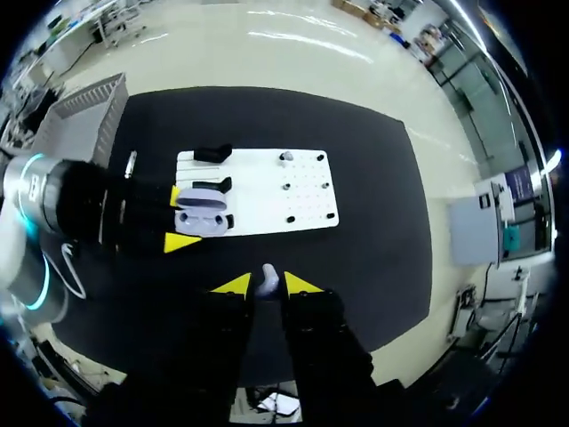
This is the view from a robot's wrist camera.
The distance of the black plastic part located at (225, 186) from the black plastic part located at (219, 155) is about 6 centimeters.
